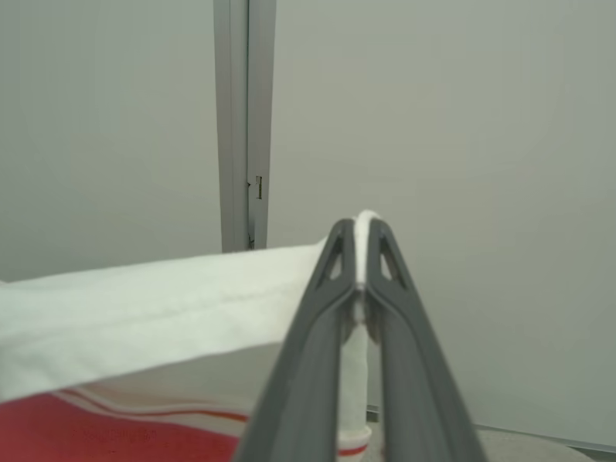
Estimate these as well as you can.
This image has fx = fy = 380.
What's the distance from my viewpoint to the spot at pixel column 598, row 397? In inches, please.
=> 24.2 inches.
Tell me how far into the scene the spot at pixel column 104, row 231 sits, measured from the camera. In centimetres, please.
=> 60.4 centimetres.
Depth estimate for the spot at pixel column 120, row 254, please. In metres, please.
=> 0.620 metres.
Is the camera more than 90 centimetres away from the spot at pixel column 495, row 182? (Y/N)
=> N.
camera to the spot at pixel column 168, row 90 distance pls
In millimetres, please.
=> 484 millimetres.
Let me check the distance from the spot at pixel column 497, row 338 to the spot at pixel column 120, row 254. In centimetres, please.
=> 60.8 centimetres.
